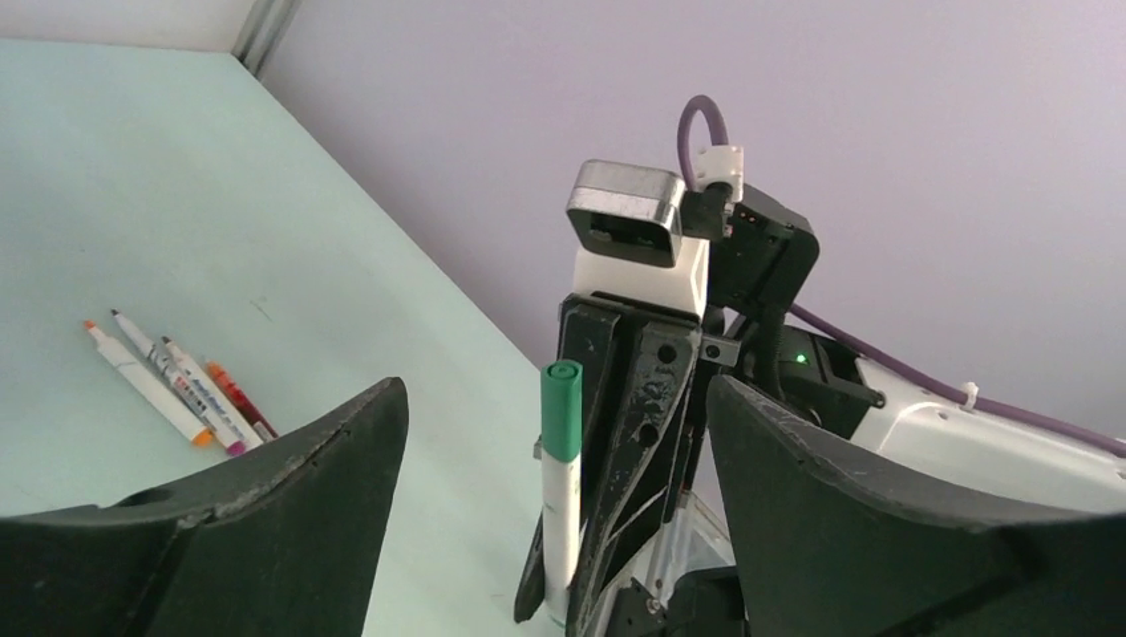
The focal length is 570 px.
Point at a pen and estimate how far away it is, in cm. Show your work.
Pixel: (150, 388)
Endpoints: (84, 322), (207, 444)
Apparent size = sqrt((207 - 84)**2 + (444 - 322)**2) = 173 px
True size ~ 11.4 cm
Depth = focal length * true size / apparent size = 570 * 11.4 / 173 = 37.6 cm
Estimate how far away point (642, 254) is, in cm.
23.5
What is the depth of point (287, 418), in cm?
43.9
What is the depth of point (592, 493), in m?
0.225
